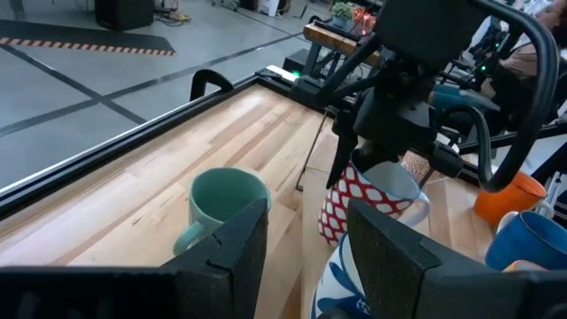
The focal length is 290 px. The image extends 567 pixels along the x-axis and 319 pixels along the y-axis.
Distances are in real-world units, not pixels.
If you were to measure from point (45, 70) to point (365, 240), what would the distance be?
2.810 m

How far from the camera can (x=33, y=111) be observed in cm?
174.3

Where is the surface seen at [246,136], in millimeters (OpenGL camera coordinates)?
(-79, 51, -586)

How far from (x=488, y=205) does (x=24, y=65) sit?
9.488ft

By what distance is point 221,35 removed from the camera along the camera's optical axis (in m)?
3.889

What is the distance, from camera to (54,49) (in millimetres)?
2390

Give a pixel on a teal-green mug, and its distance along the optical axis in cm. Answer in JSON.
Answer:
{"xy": [221, 202], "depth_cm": 36.7}

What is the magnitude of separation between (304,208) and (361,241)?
1.060 feet

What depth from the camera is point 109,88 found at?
2.188 meters

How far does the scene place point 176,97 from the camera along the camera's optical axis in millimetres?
2381

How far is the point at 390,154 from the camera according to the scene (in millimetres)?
285

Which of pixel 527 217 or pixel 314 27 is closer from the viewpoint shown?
pixel 527 217

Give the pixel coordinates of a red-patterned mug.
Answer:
[368,199]

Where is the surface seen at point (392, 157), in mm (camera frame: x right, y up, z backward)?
(107, 5, -287)

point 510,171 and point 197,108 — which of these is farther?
point 197,108

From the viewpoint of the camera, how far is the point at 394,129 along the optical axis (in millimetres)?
236

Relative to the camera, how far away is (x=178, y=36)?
135.61 inches

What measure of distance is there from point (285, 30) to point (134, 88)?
3565 mm

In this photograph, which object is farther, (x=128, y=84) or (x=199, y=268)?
(x=128, y=84)
